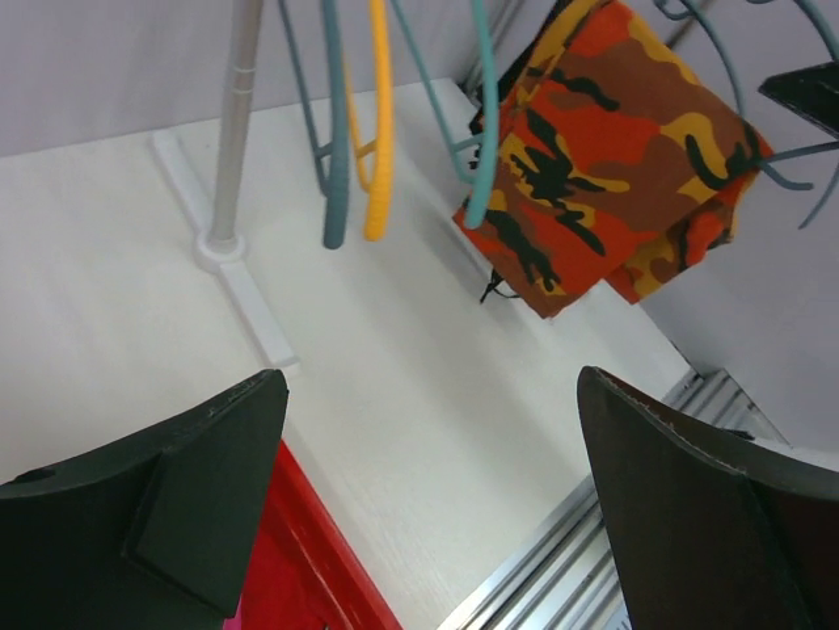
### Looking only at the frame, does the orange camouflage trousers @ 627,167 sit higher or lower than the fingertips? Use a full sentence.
In the frame, the orange camouflage trousers @ 627,167 appears higher than the fingertips.

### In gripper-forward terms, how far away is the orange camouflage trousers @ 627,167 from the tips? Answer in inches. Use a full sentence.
Moving straight along its axis, the tool tip reaches the level of the orange camouflage trousers @ 627,167 after 14.2 in.

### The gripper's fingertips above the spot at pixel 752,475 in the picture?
Yes.

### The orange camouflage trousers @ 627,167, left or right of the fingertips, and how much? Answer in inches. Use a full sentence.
The off-center distance of the orange camouflage trousers @ 627,167 from the gripper centerline is 7.7 in right.

